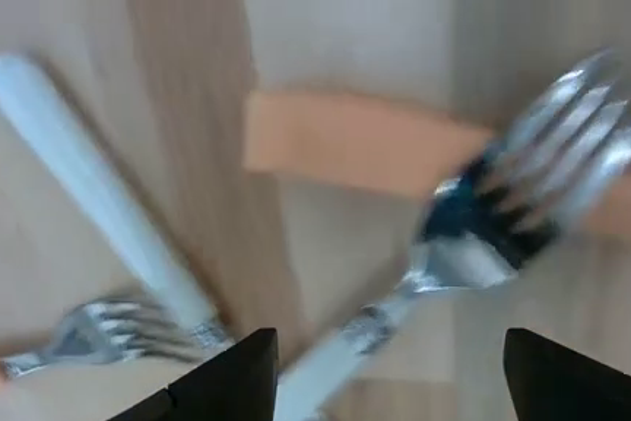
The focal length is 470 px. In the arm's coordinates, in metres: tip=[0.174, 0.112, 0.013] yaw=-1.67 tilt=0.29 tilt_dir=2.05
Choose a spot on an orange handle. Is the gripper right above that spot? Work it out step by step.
Orange handle: at (358, 146)
Where the gripper would land: (406, 295)
Error right in the image ≈ -0.013 m
Error up in the image ≈ 0.042 m
Image right, in the arm's axes = (cos(yaw), sin(yaw)) = (cos(-1.67), sin(-1.67)) = (-0.099, -0.995)
Image up, in the arm's axes = (-sin(yaw), cos(yaw)) = (0.995, -0.099)
Move = error right × image right + error up × image up = -0.013 × (-0.099, -0.995) + 0.042 × (0.995, -0.099) = (0.043, 0.009) m
Goal = tip + move = (0.174, 0.112) + (0.043, 0.009) = (0.217, 0.121) m
Distance to move = √(0.043² + 0.009²) = 0.044 m
Lined up (within 0.02 m)? 0.044 ≥ 0.02, so no
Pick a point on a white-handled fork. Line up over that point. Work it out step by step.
White-handled fork: at (460, 256)
Where the gripper would land: (406, 295)
Error right in the image ≈ 0.012 m
Error up in the image ≈ 0.019 m
Image right, in the arm's axes = (cos(yaw), sin(yaw)) = (cos(-1.67), sin(-1.67)) = (-0.099, -0.995)
Image up, in the arm's axes = (-sin(yaw), cos(yaw)) = (0.995, -0.099)
Move = error right × image right + error up × image up = 0.012 × (-0.099, -0.995) + 0.019 × (0.995, -0.099) = (0.018, -0.014) m
Goal = tip + move = (0.174, 0.112) + (0.018, -0.014) = (0.192, 0.098) m
Distance to move = √(0.018² + (-0.014)²) = 0.023 m
Lined up before the move (within 0.02 m)? 0.023 ≥ 0.02, so no
